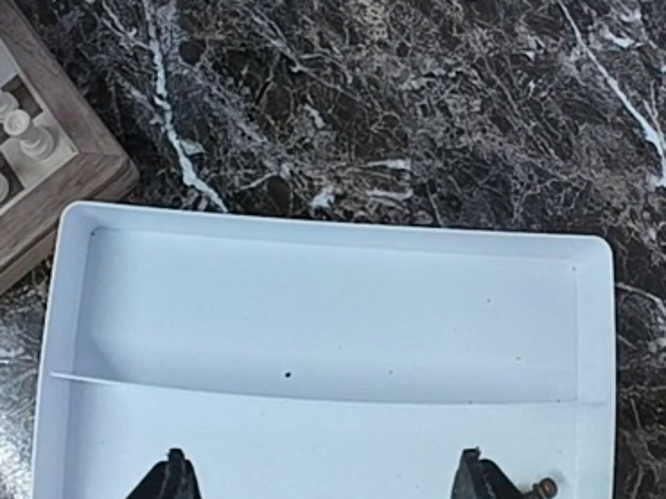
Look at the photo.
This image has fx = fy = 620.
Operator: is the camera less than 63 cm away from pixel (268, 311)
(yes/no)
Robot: yes
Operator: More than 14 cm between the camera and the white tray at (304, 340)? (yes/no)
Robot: yes
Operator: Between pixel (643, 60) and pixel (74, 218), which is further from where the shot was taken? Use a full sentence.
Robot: For pixel (74, 218) versus pixel (643, 60), the deeper object is pixel (643, 60).
